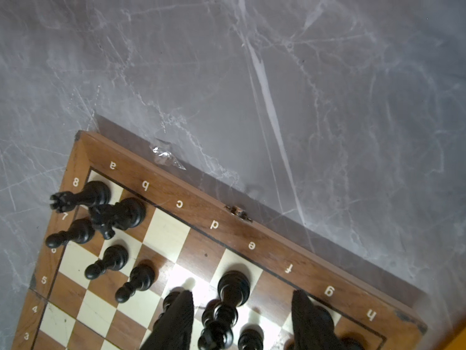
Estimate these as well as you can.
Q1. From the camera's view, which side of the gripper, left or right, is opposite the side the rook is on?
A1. Right

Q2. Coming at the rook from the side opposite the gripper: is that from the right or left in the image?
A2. Left

